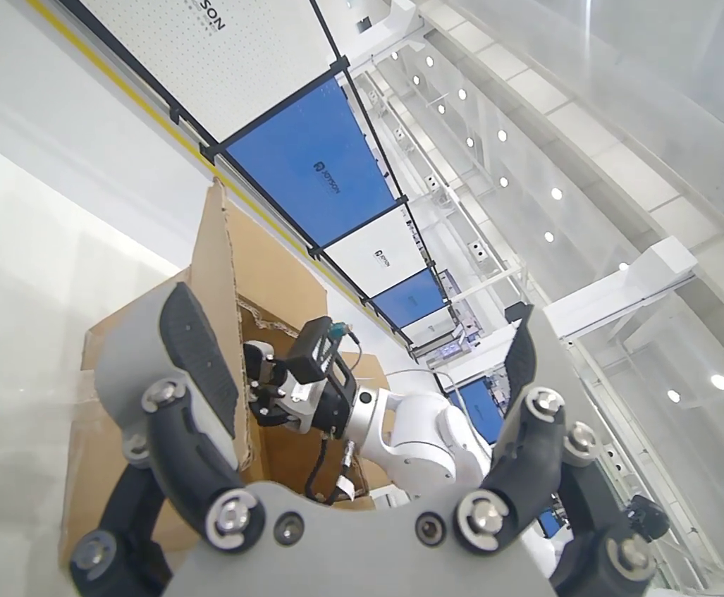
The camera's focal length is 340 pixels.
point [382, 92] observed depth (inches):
386
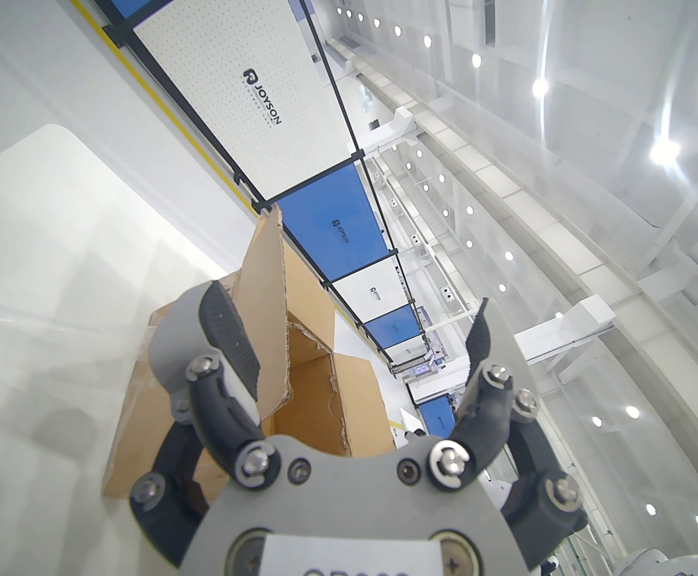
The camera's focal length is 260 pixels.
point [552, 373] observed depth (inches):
324
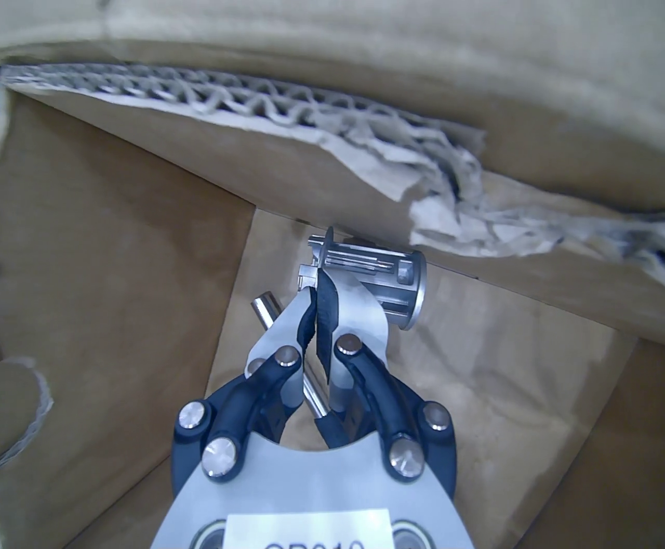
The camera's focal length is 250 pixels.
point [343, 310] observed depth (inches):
4
